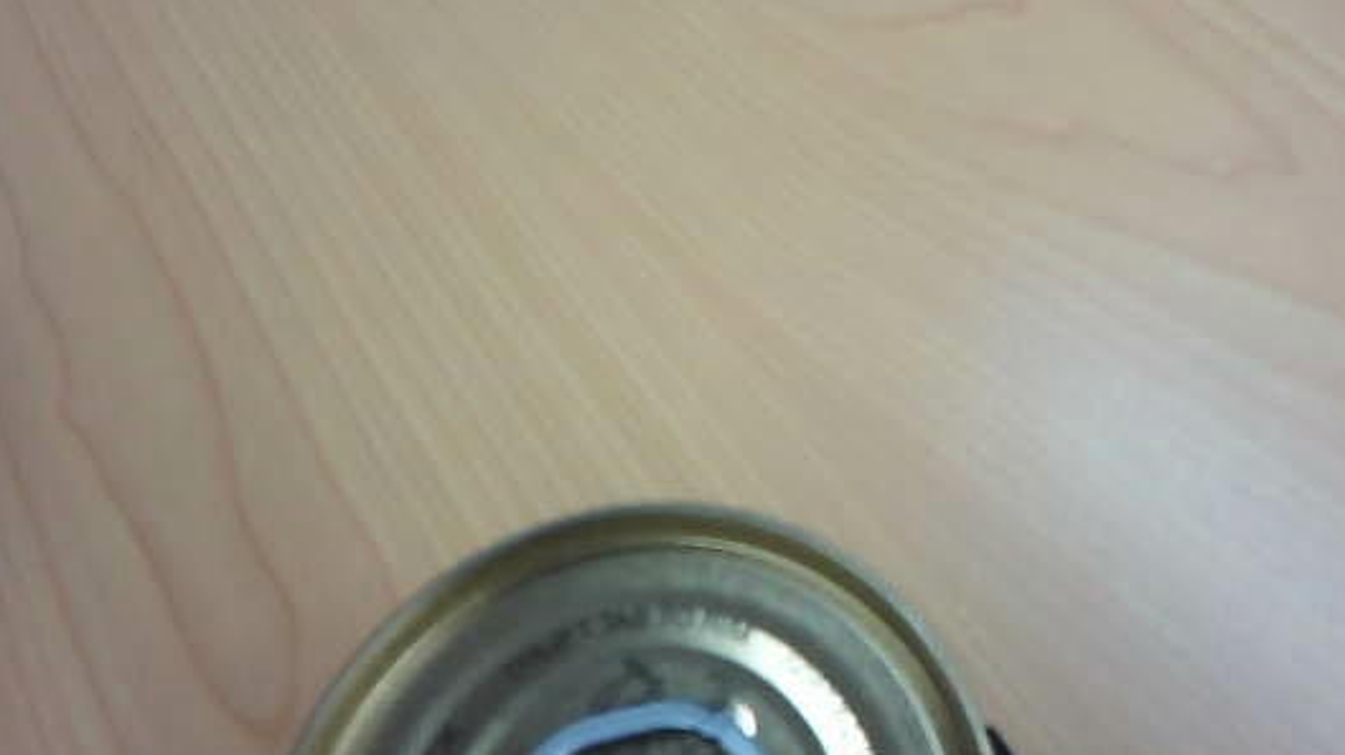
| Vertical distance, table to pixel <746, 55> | 0.0 centimetres |
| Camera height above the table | 17.5 centimetres |
